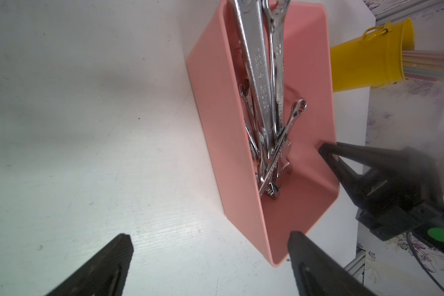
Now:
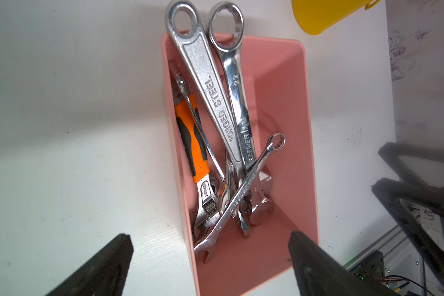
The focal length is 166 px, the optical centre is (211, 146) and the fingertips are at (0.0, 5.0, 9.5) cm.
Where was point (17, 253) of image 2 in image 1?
[53, 235]
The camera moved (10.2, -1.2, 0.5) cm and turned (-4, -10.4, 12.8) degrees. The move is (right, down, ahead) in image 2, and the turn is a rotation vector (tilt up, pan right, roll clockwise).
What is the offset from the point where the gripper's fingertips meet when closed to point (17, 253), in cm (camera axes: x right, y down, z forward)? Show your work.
Match in image 1: (53, 235)
Lens distortion: small
With the camera's turn undone = (53, 235) rotated by (4, 10.4, -12.8) degrees = (124, 235)
Disparity in x = 124 - 17 = 107 px
Pixels from centre = 124 - 211 = -87 px
Depth = (focal length * move right - pixels from centre * move ahead) / disparity = (166 * 10.2 - (-87) * 0.5) / 107 = (1693.2 - (-43.5)) / 107 = 1736.7 / 107 = 16.2 cm
Right of the camera ≈ -19.0 cm
Down from the camera ≈ 9.9 cm
Offset = (right, down, depth) - fingertips = (-19.0, 9.9, 16.2) - (0.0, 5.0, 9.5) = (-19.0, 4.9, 6.7) cm
Would closing now pinch that exact spot? no
